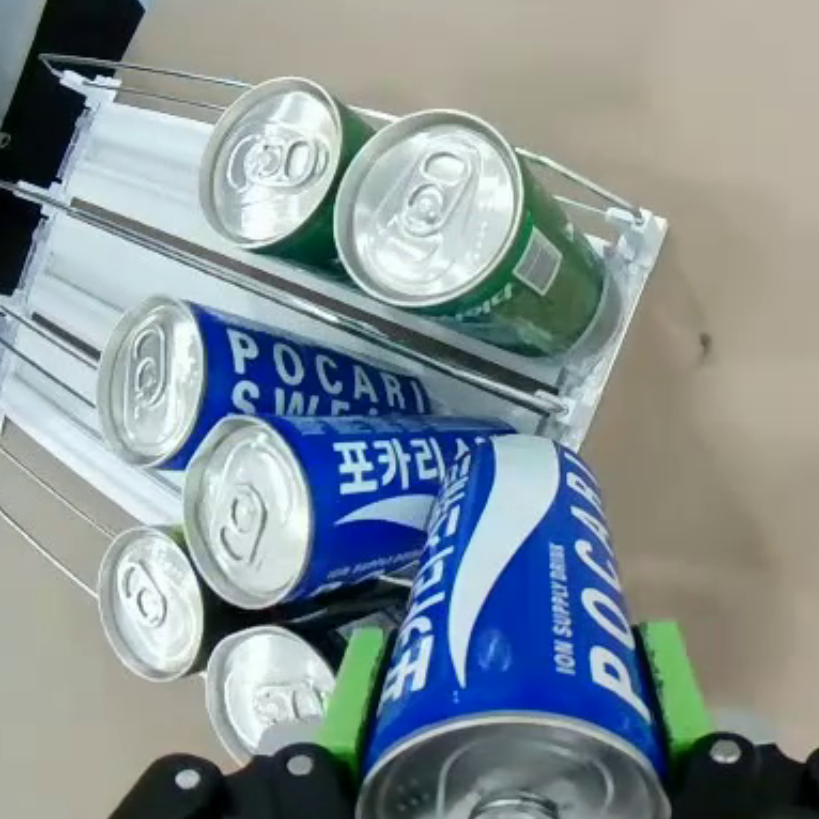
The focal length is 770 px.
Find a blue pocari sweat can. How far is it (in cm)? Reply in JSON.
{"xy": [512, 758], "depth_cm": 10.3}
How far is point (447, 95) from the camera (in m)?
0.346
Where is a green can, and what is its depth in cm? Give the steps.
Pixel: (452, 234)
Endpoints: (452, 321), (518, 156)
Span in the image = √((518 - 452)² + (321 - 156)²) = 178 px
Real span ≈ 4.5 cm
Depth = focal length × real span / span in the image = 770 × 4.5 / 178 = 19.5 cm
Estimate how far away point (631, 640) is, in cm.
13.5
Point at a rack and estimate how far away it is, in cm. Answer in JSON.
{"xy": [122, 212], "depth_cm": 39.8}
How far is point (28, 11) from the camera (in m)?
0.437
